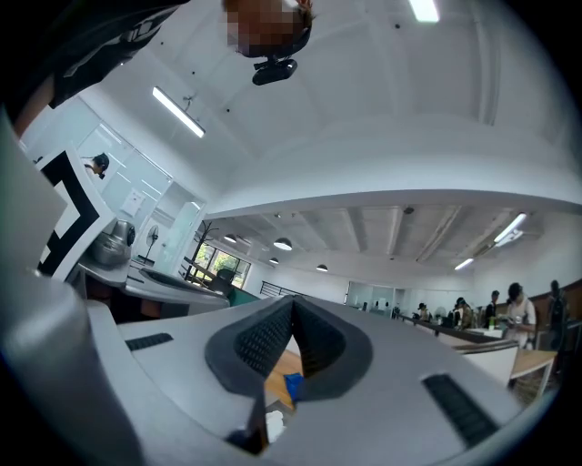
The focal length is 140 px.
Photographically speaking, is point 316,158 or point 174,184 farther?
point 174,184

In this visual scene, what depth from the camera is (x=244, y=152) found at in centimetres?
289.2

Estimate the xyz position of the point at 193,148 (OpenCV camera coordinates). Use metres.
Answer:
(-2.567, -2.106, 2.808)

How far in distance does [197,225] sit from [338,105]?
3.81 m

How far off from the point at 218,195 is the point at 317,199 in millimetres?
2975

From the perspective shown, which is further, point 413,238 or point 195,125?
point 413,238

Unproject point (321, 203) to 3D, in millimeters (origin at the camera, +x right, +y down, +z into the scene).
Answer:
(349, -305, 1562)

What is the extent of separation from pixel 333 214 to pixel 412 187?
348.2 cm

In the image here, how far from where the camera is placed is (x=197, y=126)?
67.28 inches

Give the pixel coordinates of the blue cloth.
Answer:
(289, 387)

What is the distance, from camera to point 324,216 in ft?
15.26

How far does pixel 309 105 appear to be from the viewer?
6.012 feet

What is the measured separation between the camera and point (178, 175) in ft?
8.52

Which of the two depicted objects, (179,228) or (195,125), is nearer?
(195,125)

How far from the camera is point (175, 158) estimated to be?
251.7 centimetres

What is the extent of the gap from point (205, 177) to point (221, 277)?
2.84 metres

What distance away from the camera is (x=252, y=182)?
258.4 centimetres

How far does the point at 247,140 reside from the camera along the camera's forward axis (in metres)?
2.79
